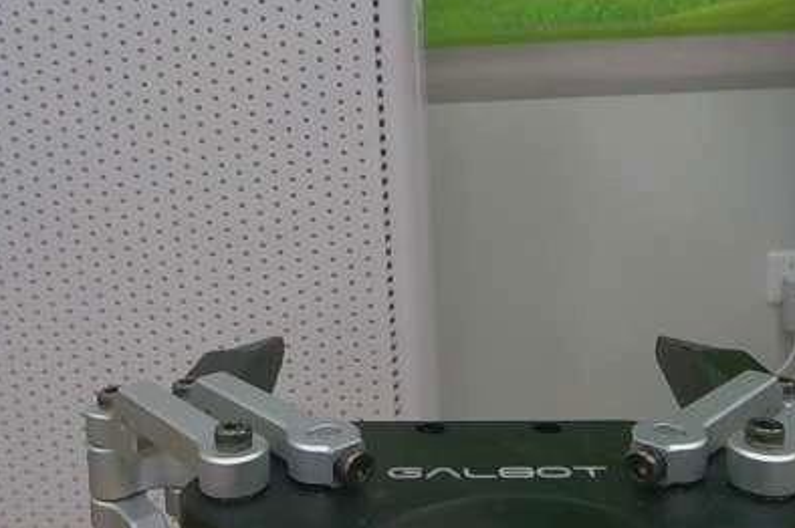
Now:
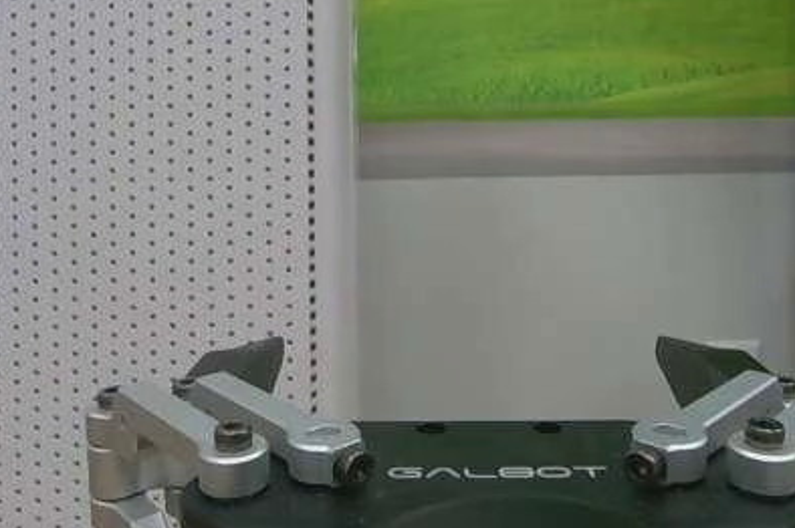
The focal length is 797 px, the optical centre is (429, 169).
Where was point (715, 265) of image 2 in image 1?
[780, 178]
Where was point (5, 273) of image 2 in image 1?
[116, 234]
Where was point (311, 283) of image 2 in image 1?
[386, 238]
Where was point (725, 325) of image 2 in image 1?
[788, 236]
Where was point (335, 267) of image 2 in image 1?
[409, 221]
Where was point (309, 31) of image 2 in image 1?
[374, 2]
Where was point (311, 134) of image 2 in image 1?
[380, 100]
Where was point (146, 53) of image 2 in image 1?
[224, 31]
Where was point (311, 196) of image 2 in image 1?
[384, 159]
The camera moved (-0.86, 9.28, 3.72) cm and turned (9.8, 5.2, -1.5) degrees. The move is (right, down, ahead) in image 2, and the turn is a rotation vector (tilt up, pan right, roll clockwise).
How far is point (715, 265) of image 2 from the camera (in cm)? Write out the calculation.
In image 1: (780, 178)
Lens distortion: small
Corrected for the turn = (780, 178) rotated by (-9.8, -5.2, 1.5) degrees = (700, 321)
Shift in y = 321 - 265 = 56 px
Pixels from centre = 321 - 169 = 152 px
Depth = (focal length * move down - pixels from centre * move ahead) / shift = (797 * 9.28 - 152 * 3.72) / 56 = (7396.16 - 565.44) / 56 = 6830.72 / 56 = 122.0 cm
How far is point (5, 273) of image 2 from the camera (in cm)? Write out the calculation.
In image 1: (116, 234)
Lens distortion: small
Corrected for the turn = (116, 234) rotated by (-9.8, -5.2, 1.5) degrees = (15, 371)
Shift in y = 371 - 273 = 98 px
Pixels from centre = 371 - 169 = 202 px
Depth = (focal length * move down - pixels from centre * move ahead) / shift = (797 * 9.28 - 202 * 3.72) / 98 = (7396.16 - 751.44) / 98 = 6644.72 / 98 = 67.8 cm
